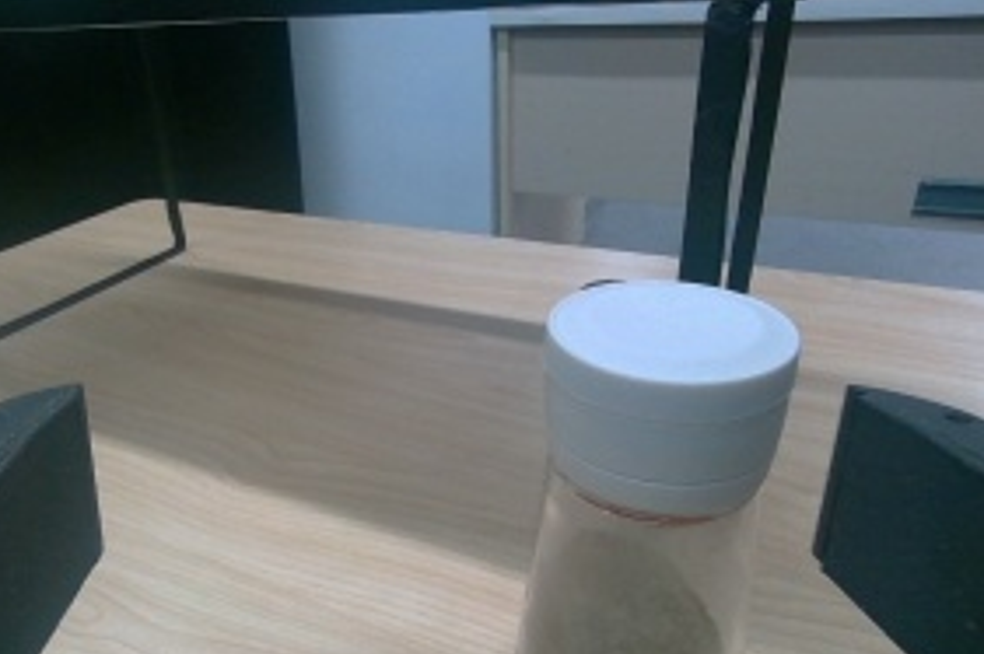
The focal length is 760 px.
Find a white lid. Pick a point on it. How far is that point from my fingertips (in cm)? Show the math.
Where the fingertips would meet: pixel (448, 404), depth ≈ 11.2 cm
White lid: pixel (670, 354), depth ≈ 19.3 cm
Forward = object depth - fingertip depth = 19.3 - 11.2 = 8.1 cm
Right of the fingertips ≈ 6.3 cm
Down from the fingertips ≈ -0.8 cm
Total distance = √(forward² + right² + down²) = √(8.1² + 6.3² + (-0.8)²) = 10.3 cm
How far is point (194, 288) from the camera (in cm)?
69.0
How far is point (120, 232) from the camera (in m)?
0.871
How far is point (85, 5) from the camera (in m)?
0.395
